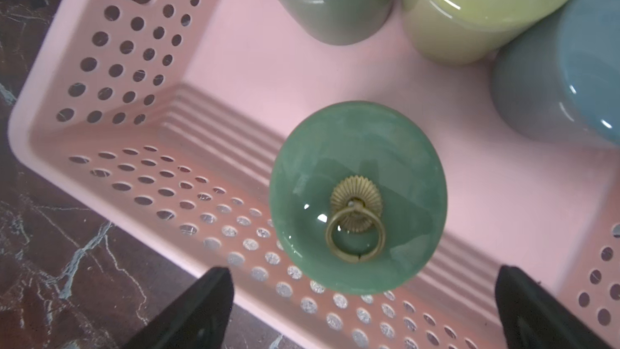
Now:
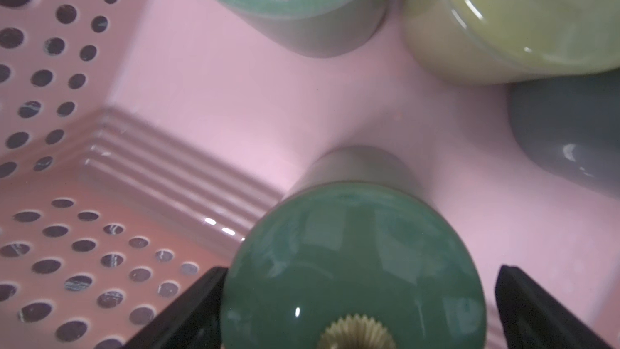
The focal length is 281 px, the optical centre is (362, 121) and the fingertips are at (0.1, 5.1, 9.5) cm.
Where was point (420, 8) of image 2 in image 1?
[411, 5]
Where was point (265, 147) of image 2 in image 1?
[296, 112]
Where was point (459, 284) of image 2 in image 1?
[430, 173]
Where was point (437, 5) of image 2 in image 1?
out of view
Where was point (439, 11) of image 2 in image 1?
[422, 3]
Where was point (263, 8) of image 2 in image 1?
out of view
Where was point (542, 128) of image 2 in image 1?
[512, 97]
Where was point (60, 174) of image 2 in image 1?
[148, 130]
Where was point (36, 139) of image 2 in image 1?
[139, 99]
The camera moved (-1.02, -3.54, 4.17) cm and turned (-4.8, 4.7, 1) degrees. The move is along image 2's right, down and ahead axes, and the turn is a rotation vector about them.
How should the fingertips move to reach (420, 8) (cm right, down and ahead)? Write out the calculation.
Match in image 1: (411, 5)
Lens distortion: small, but non-square pixels can throw off triangulation
Depth by eye ≈ 10.8 cm
Right of the camera ≈ 2.2 cm
Down from the camera ≈ -4.0 cm
Offset = (right, down, depth) - fingertips = (2.2, -4.0, 10.8) - (0.1, 5.1, 9.5) = (2.1, -9.1, 1.3) cm
Between the fingers? no
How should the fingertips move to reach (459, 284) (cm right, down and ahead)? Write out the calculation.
Match in image 1: (430, 173)
Lens distortion: small
Corrected for the turn = (430, 173) rotated by (4.8, -4.7, -1) degrees = (406, 147)
Disparity in y = 147 - 284 = -137 px
Pixels from centre = 147 - 121 = 26 px
Depth = (focal length · move down - pixels from centre · move ahead) / disparity = (281 · (-3.54) - 26 · 4.17) / (-137) = (-994.74 - 108.42) / (-137) = -1103.16 / (-137) = 8.1 cm
Right of the camera ≈ 2.8 cm
Down from the camera ≈ 4.4 cm
Offset = (right, down, depth) - fingertips = (2.8, 4.4, 8.1) - (0.1, 5.1, 9.5) = (2.7, -0.7, -1.4) cm
Between the fingers? maybe
